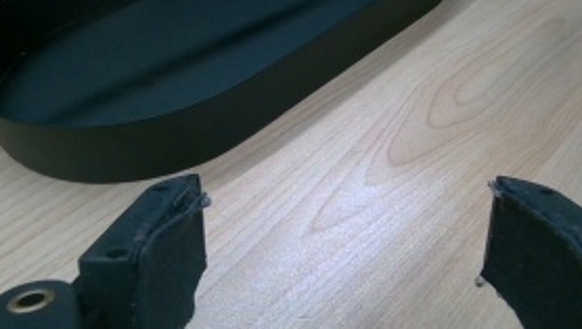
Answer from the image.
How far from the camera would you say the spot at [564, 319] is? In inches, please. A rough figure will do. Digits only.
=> 3
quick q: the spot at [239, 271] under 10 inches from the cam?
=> yep
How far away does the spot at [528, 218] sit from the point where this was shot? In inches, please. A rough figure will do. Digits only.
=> 3
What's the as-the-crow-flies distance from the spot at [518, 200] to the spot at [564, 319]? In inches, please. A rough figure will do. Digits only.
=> 1
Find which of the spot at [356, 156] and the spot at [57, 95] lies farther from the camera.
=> spot at [57, 95]
